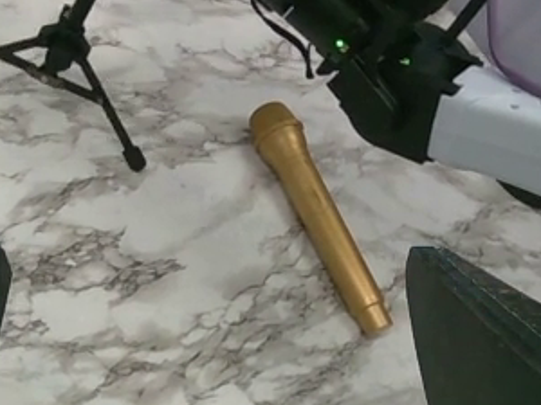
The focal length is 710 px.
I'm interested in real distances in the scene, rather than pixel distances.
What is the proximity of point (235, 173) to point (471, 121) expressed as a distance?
0.877 ft

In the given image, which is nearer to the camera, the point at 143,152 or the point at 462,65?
the point at 462,65

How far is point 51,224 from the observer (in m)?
0.544

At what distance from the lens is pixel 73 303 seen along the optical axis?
515mm

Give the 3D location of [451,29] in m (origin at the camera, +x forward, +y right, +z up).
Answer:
(0.878, 0.224, 0.215)

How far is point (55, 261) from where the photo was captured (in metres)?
0.528

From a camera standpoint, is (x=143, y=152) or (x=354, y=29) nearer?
(x=354, y=29)

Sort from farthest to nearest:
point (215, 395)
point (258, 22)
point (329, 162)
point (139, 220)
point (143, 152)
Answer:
1. point (258, 22)
2. point (329, 162)
3. point (143, 152)
4. point (139, 220)
5. point (215, 395)

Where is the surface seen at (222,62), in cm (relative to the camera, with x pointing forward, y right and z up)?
(74.0, -5.1, 14.9)

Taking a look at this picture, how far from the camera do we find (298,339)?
22.89 inches

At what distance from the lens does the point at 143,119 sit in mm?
646

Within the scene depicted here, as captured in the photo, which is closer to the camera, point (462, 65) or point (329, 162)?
point (462, 65)

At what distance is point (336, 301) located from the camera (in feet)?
2.035

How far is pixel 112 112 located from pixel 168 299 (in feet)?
0.606

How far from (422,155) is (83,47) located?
309 mm

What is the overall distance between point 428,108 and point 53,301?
0.295m

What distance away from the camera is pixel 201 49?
737 millimetres

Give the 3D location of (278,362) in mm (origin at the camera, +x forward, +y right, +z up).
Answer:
(560, 6, -126)

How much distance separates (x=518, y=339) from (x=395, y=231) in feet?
2.005

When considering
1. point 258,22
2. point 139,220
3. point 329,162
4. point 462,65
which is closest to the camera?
point 462,65

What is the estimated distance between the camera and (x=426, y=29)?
495 mm

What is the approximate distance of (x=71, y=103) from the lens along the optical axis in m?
0.622

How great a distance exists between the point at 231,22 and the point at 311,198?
262 mm
